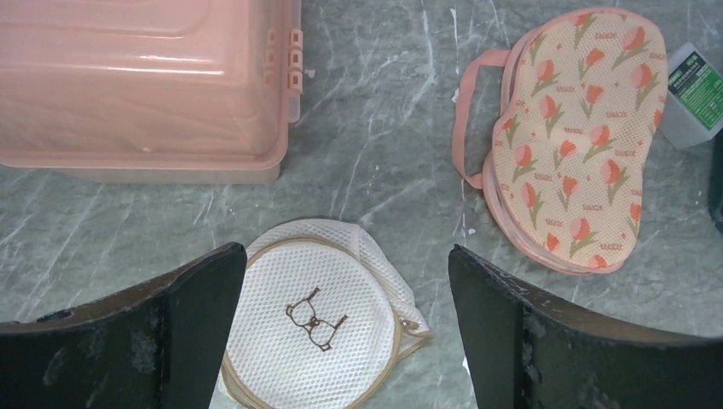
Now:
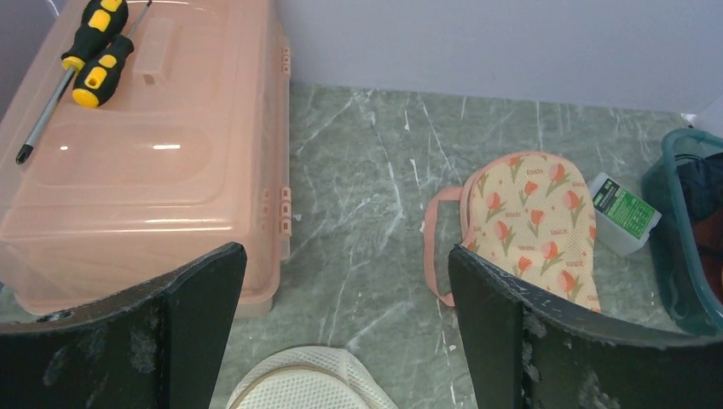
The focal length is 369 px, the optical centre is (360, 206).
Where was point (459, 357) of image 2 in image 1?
[478, 242]
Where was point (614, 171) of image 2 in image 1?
[700, 43]
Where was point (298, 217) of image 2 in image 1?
[311, 73]
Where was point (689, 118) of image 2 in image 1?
out of view
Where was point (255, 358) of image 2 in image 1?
[261, 226]
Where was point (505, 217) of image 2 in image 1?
[555, 92]
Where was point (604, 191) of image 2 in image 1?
[684, 67]
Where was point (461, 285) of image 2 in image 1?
on the gripper
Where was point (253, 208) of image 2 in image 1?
[251, 47]
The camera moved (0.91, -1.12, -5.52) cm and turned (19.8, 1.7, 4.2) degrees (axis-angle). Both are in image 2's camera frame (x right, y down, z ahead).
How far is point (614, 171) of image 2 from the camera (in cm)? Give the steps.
In image 1: (700, 43)
Lens distortion: small
Corrected for the turn = (700, 43) rotated by (-19.8, -1.7, -4.2) degrees = (644, 161)
Parallax in x = 644 - 614 = 30 px
Pixels from centre = 644 - 360 = 284 px
Depth = (focal length * move right - pixels from centre * move ahead) / parallax = (369 * 0.91 - 284 * (-5.52)) / 30 = (335.79 - (-1567.68)) / 30 = 1903.47 / 30 = 63.4 cm
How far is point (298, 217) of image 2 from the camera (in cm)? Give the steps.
In image 1: (311, 73)
Lens distortion: small
Corrected for the turn = (311, 73) rotated by (-19.8, -1.7, -4.2) degrees = (298, 210)
Parallax in y = 210 - 217 = -7 px, too small to triangulate
Depth by eye: about 50.4 cm
